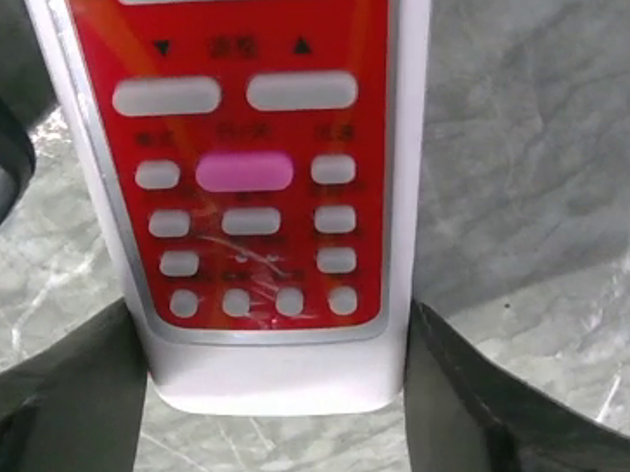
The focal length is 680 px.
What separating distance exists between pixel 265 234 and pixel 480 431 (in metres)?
0.05

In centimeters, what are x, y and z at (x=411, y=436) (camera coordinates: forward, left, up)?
(13.0, -1.8, -3.8)

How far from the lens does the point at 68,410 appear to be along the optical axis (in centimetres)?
9.4

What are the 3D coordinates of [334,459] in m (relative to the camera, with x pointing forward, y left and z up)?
(0.192, -0.006, -0.063)

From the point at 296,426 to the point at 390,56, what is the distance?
11.8 centimetres

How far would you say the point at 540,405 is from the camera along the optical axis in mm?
88

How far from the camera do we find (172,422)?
0.18 meters

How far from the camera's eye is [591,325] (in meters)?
0.15

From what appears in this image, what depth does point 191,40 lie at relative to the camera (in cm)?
8.9

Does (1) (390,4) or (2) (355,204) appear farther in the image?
(2) (355,204)

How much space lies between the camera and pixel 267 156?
0.331 feet

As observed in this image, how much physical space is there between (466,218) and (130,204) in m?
0.06

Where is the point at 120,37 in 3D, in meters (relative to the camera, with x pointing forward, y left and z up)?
(0.089, 0.026, 0.026)

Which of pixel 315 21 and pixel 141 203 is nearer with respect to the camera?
pixel 315 21

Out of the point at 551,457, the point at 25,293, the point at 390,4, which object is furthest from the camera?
the point at 25,293

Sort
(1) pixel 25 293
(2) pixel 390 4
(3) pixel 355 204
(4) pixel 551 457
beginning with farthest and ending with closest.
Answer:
1. (1) pixel 25 293
2. (3) pixel 355 204
3. (2) pixel 390 4
4. (4) pixel 551 457

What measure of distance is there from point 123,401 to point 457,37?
0.09 m

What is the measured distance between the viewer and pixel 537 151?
12.3cm

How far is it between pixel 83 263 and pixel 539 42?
98 mm

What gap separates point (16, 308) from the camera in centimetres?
15.1

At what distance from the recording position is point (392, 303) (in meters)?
0.12

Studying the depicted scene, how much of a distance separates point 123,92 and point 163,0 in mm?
15

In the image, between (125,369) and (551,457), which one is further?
(125,369)
